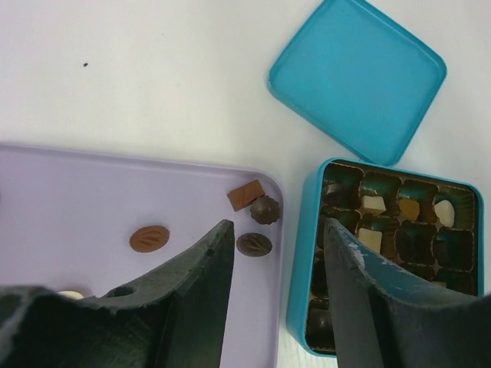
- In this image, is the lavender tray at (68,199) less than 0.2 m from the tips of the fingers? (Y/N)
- N
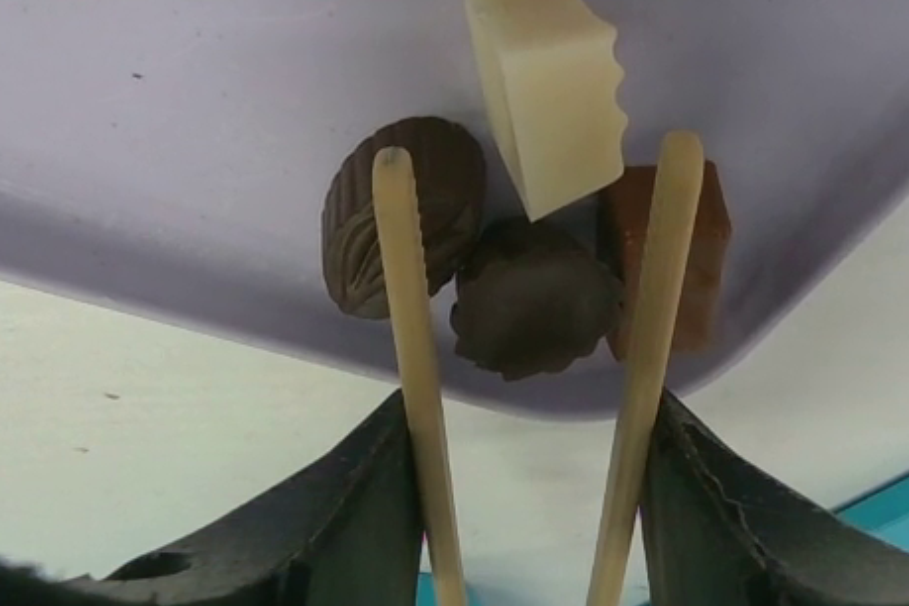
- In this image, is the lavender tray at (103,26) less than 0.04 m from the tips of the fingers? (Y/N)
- N
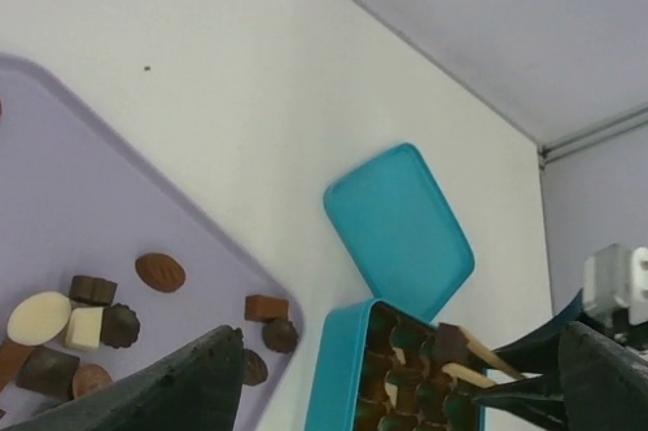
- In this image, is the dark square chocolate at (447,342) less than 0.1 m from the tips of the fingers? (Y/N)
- N
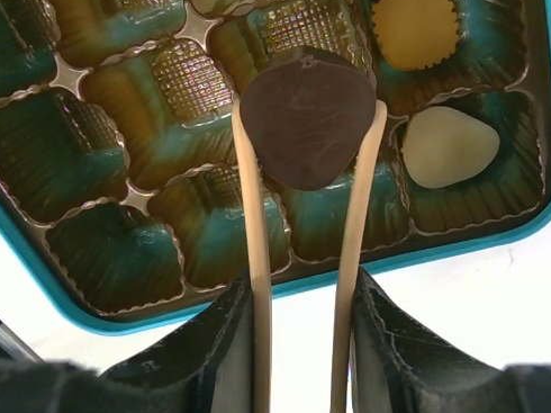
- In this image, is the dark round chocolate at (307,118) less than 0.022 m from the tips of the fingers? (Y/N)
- N
